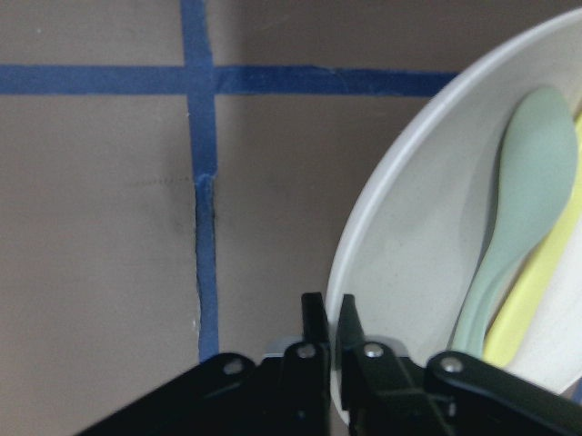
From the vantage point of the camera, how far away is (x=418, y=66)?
16.6 centimetres

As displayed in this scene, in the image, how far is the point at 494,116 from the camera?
0.489ft

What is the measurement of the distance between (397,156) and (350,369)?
2.64 inches

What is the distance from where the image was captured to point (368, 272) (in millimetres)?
161

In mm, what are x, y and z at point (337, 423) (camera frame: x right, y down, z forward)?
(20, 103, 211)

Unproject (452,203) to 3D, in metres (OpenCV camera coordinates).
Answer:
(0.059, -0.005, 0.163)

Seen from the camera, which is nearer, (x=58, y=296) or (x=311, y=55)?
(x=311, y=55)

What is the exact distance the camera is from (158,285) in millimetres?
192

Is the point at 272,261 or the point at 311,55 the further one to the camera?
the point at 272,261

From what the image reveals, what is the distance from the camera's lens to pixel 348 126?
172 mm

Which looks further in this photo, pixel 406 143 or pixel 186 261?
pixel 186 261

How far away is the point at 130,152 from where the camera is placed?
16.3 centimetres

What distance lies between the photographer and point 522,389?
0.313 feet

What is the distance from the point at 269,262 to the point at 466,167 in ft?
0.30

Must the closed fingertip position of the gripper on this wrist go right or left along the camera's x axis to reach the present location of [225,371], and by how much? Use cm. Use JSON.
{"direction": "left", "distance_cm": 2.9}

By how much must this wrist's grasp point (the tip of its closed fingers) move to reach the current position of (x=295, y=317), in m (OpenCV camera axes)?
(-0.013, 0.012, 0.053)

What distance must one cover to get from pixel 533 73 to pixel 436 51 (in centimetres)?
3.6

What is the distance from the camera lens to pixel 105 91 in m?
0.15

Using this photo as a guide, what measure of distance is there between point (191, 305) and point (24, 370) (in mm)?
86

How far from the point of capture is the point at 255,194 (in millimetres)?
179

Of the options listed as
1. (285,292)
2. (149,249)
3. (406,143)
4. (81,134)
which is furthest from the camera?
(285,292)

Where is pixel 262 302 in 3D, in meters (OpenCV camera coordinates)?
(-0.017, 0.042, 0.205)

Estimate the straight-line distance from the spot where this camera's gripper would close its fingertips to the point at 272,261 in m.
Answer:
0.05

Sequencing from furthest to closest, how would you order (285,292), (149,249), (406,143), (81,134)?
(285,292)
(149,249)
(81,134)
(406,143)

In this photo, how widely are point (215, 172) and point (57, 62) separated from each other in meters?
0.07

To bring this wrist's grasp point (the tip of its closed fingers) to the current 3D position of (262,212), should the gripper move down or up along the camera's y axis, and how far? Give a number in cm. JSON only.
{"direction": "up", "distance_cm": 4.1}

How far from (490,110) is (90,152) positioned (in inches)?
5.75
